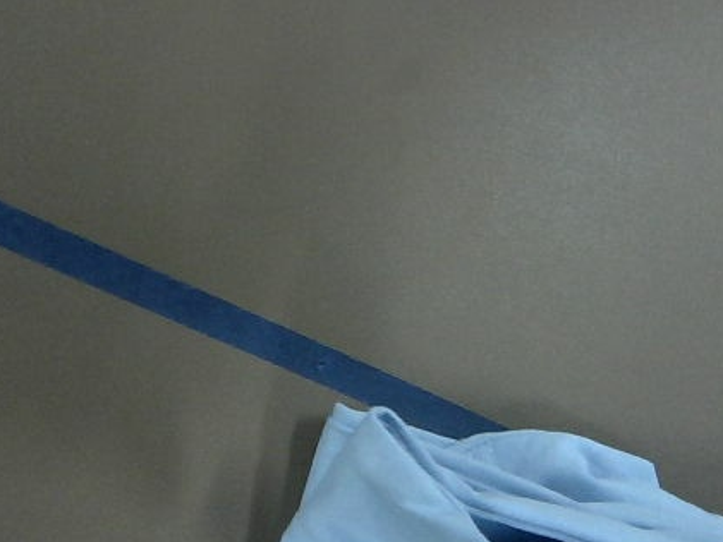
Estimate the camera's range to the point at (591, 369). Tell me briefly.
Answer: 238 millimeters, roughly.
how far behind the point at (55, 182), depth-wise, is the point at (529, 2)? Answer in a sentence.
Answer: The point at (529, 2) is farther by 47 millimeters.
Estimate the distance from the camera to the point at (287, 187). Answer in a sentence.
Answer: I'd say 218 millimeters.
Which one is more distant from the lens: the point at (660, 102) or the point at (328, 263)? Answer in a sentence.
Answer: I'd go with the point at (660, 102).
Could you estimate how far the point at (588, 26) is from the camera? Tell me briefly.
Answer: About 254 millimeters from the camera.
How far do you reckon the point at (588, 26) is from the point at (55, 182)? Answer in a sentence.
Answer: That's roughly 168 millimeters.
